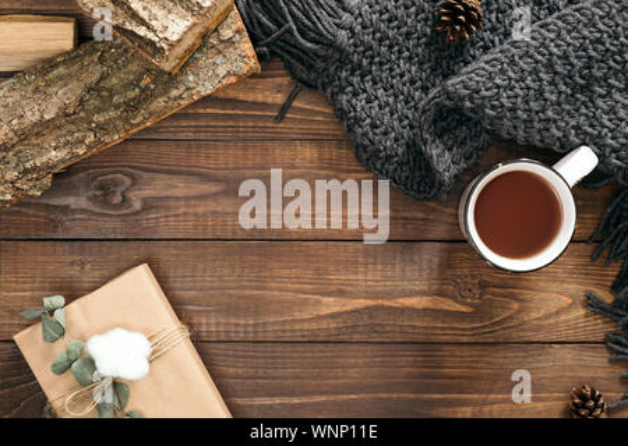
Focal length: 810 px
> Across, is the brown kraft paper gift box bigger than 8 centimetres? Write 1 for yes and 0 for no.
1
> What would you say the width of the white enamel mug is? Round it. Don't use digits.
Eight centimetres.
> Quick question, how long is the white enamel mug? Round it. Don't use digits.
Eleven centimetres.
